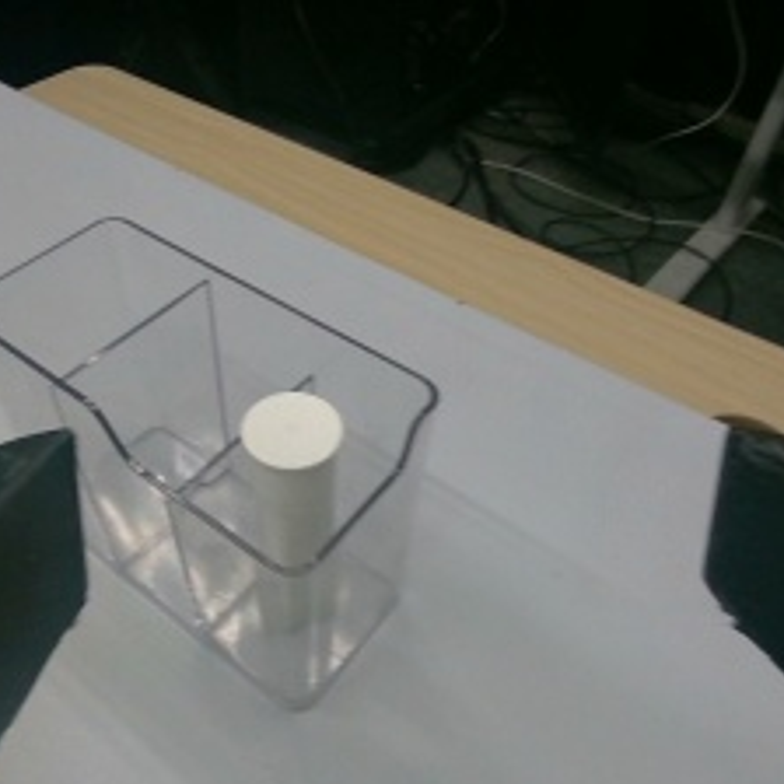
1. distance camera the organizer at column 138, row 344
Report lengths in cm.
Its depth is about 22.0 cm.
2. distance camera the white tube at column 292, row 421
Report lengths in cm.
Its depth is about 20.2 cm.
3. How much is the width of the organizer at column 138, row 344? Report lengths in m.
0.153 m wide.
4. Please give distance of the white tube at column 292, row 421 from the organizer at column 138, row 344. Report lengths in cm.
Just about 5.3 cm.
